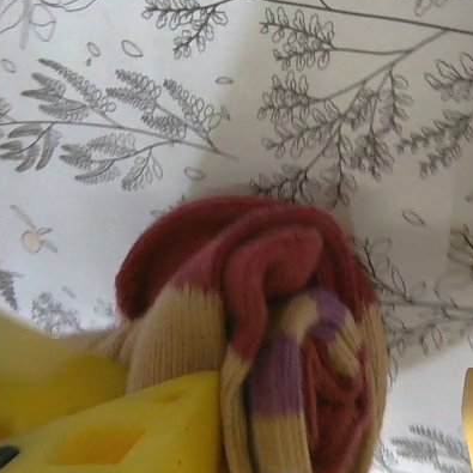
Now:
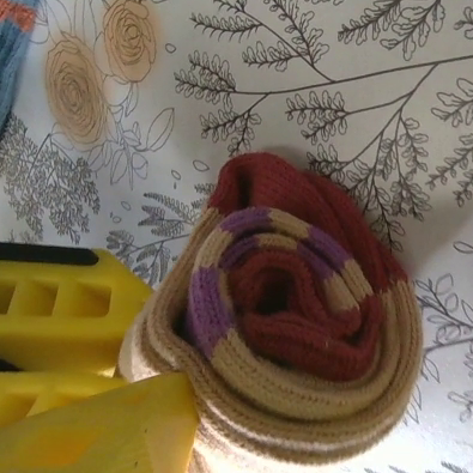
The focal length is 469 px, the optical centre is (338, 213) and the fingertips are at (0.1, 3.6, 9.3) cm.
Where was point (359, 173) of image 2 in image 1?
[327, 114]
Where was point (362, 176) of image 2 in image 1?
[328, 119]
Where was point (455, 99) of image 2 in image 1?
[453, 73]
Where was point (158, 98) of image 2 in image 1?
out of view
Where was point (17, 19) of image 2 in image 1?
out of view
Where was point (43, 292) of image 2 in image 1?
out of view
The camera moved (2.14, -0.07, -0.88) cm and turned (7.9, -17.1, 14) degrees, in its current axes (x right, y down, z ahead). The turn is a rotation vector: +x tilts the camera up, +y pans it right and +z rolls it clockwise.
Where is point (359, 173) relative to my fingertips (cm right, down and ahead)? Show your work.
In image 1: (327, 114)
Lens distortion: small
Corrected for the turn = (327, 114) rotated by (-7.9, 17.1, -14) degrees = (451, 166)
Disparity in x = 451 - 359 = 92 px
Pixels from centre = 451 - 338 = 113 px
Depth = (focal length * move right - pixels from centre * move ahead) / disparity = (469 * 2.14 - 113 * (-0.88)) / 92 = (1003.66 - (-99.44)) / 92 = 1103.1 / 92 = 12.0 cm
Right of the camera = (x - centre x) * depth / focal length = (359 - 338) * 12.0 / 469 = 0.5 cm
Down from the camera = (y - centre y) * depth / focal length = (173 - 213) * 12.0 / 469 = -1.0 cm
Offset = (right, down, depth) - fingertips = (0.5, -1.0, 12.0) - (0.1, 3.6, 9.3) = (0.4, -4.6, 2.7) cm
Between the fingers? no
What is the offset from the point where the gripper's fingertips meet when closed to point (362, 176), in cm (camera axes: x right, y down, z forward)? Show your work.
In image 1: (328, 119)
Lens distortion: small
Corrected for the turn = (328, 119) rotated by (-7.9, 17.1, -14) degrees = (454, 171)
Disparity in x = 454 - 362 = 92 px
Pixels from centre = 454 - 338 = 116 px
Depth = (focal length * move right - pixels from centre * move ahead) / disparity = (469 * 2.14 - 116 * (-0.88)) / 92 = (1003.66 - (-102.08)) / 92 = 1105.74 / 92 = 12.0 cm
Right of the camera = (x - centre x) * depth / focal length = (362 - 338) * 12.0 / 469 = 0.6 cm
Down from the camera = (y - centre y) * depth / focal length = (176 - 213) * 12.0 / 469 = -0.9 cm
Offset = (right, down, depth) - fingertips = (0.6, -0.9, 12.0) - (0.1, 3.6, 9.3) = (0.5, -4.5, 2.7) cm
Between the fingers? no
